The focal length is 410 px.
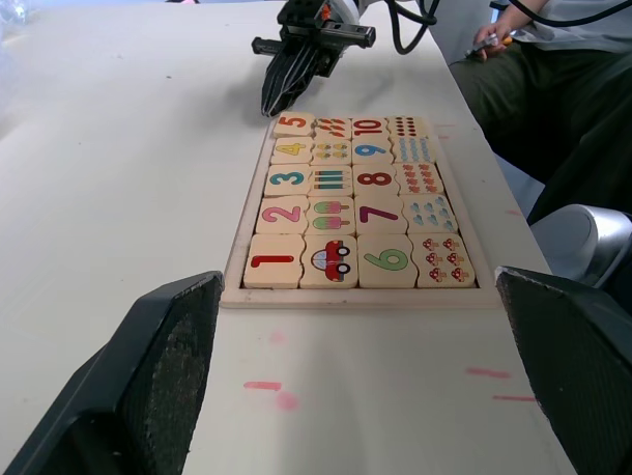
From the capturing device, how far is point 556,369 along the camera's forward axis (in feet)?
0.252

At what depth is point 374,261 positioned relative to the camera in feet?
0.681

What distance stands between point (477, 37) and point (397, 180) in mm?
885

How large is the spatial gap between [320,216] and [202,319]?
154 mm

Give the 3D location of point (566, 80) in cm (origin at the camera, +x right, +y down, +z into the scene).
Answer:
(56.5, -35.5, 90.5)

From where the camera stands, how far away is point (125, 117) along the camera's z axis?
362 mm

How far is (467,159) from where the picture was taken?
0.941 ft

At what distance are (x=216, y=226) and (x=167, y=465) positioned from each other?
0.181 meters

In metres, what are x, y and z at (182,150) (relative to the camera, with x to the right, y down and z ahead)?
(-0.101, -0.066, 0.312)

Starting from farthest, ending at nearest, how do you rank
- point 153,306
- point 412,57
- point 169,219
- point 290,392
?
point 412,57 → point 169,219 → point 290,392 → point 153,306

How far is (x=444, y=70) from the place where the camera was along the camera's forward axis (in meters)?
0.417

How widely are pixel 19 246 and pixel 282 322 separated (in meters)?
0.167

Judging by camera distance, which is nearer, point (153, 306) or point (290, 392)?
point (153, 306)

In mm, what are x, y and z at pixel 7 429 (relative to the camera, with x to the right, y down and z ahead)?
(-116, 72, 153)

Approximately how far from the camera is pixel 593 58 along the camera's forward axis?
0.876 meters

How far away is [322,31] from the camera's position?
1.128 ft

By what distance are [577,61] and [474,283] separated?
95.2cm

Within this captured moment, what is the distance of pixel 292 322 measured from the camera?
0.187m

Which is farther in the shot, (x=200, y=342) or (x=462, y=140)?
(x=462, y=140)

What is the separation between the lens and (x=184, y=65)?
0.455 metres

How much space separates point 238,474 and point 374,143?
229mm

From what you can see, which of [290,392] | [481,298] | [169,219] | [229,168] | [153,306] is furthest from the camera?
[229,168]

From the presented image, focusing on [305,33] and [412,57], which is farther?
[412,57]
